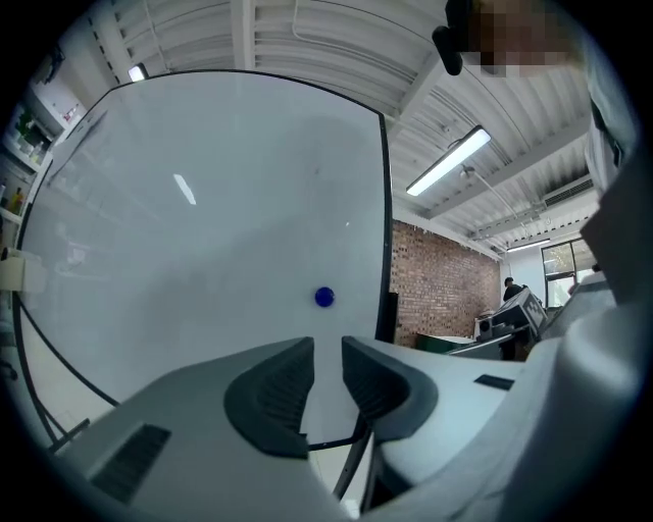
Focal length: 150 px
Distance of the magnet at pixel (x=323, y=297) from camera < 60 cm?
yes
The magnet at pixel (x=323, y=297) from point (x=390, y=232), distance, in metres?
0.196 m
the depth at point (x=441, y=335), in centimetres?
272.5 cm
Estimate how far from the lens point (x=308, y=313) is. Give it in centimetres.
23.4 cm
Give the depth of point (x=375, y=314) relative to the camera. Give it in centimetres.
27.0 cm
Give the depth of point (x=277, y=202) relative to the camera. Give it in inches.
9.7 in
